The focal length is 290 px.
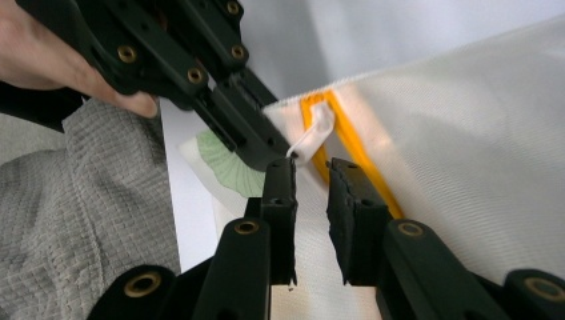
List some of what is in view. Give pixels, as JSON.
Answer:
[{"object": "orange zip", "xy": [347, 136]}]

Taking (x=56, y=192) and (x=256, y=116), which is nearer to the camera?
(x=256, y=116)

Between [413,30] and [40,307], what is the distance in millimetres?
317

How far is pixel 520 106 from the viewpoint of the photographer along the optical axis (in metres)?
0.123

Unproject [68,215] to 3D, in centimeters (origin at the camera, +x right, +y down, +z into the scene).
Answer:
(-18.2, 4.7, 24.5)

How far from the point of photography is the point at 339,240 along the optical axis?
0.081m

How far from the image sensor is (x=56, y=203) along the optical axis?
0.836 ft

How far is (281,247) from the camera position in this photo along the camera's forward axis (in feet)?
0.240

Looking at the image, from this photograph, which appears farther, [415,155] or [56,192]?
[56,192]

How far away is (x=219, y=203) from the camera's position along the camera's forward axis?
175mm

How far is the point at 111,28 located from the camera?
0.308 feet

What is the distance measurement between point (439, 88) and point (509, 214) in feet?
0.203

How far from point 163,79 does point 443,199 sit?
0.406 feet

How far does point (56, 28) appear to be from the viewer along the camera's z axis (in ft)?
0.345

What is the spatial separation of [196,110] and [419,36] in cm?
11.6

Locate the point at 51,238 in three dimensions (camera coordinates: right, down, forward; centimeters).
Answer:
(-18.9, 6.4, 23.5)

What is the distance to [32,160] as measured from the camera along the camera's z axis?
299 millimetres

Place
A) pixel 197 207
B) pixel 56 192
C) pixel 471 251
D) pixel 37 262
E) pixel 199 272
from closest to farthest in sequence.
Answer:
pixel 199 272 → pixel 471 251 → pixel 197 207 → pixel 37 262 → pixel 56 192
